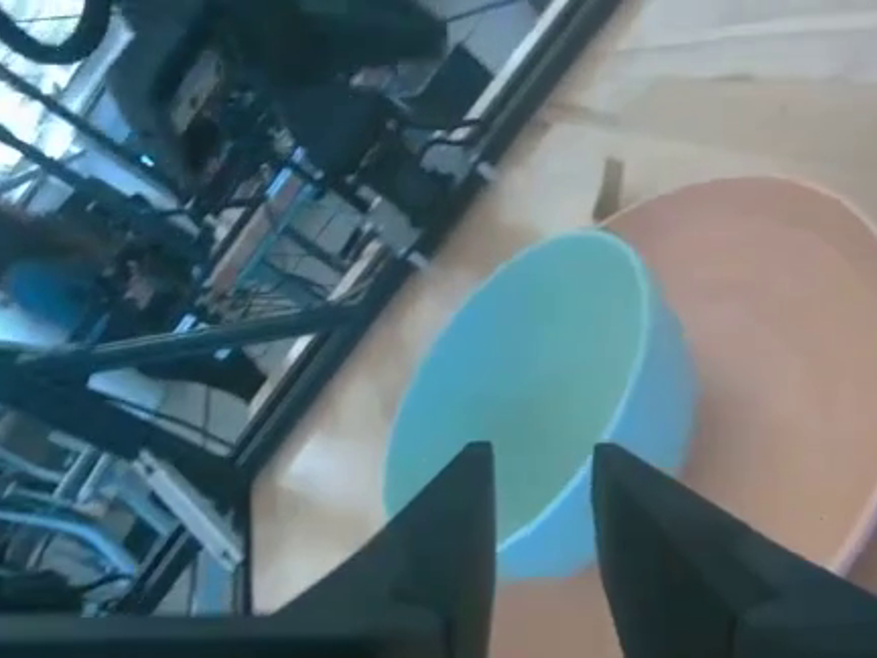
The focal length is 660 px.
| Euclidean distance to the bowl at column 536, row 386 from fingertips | 0.199 m |
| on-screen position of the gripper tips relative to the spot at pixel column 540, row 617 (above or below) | above |
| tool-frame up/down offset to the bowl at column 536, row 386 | down 0.061 m |
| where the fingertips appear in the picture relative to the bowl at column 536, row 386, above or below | below |
